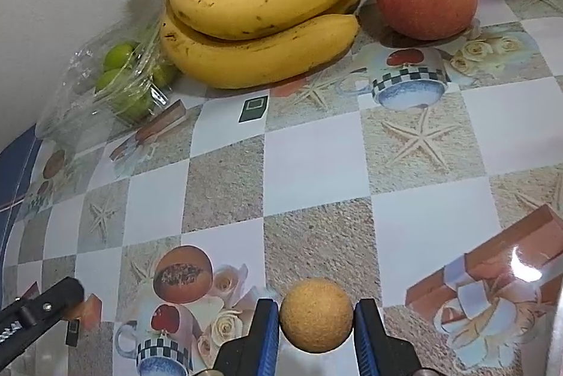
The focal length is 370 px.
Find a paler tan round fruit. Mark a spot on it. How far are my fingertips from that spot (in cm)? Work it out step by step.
Where the fingertips would meet: at (314, 317), depth ≈ 12.9 cm
Paler tan round fruit: at (315, 310), depth ≈ 11.6 cm
Ahead = object depth - fingertip depth = 11.6 - 12.9 = -1.3 cm
Right of the fingertips ≈ 0.0 cm
Down from the fingertips ≈ -0.6 cm
Total distance = √(ahead² + right² + down²) = √((-1.3)² + 0.0² + (-0.6)²) = 1.4 cm
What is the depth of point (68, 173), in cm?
35.1
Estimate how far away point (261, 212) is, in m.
0.226
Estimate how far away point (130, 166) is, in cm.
29.8
